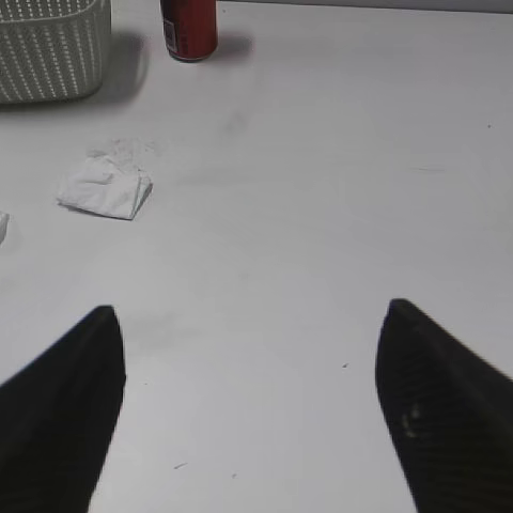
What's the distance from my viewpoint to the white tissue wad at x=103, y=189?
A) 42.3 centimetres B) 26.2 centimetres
A)
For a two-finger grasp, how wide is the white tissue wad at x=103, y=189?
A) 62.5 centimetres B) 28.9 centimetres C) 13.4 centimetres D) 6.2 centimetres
D)
